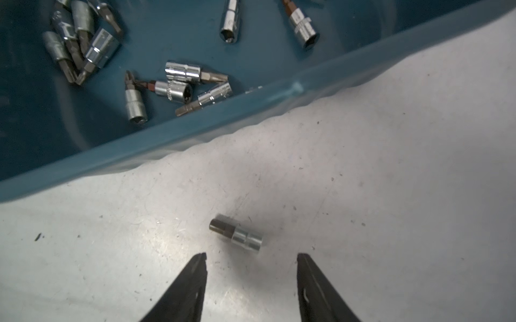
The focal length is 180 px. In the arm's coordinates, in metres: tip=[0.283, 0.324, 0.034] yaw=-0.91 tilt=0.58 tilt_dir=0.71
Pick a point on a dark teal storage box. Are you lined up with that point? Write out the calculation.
Dark teal storage box: at (68, 135)
Where the gripper would land: (254, 250)
Offset right in the image ≈ -0.120 m
Offset up in the image ≈ 0.068 m
Image right, in the arm's axes = (cos(yaw), sin(yaw)) = (cos(-0.91), sin(-0.91)) = (0.614, -0.790)
Image up, in the arm's axes = (-sin(yaw), cos(yaw)) = (0.790, 0.614)
Move = offset right * image right + offset up * image up = -0.120 * (0.614, -0.790) + 0.068 * (0.790, 0.614) = (-0.020, 0.137) m
Goal = tip + move = (0.283, 0.324) + (-0.020, 0.137) = (0.263, 0.461) m
Distance to move = sqrt((-0.020)^2 + 0.137^2) = 0.138 m
Lined up (within 0.02 m)? 0.138 >= 0.02, so no
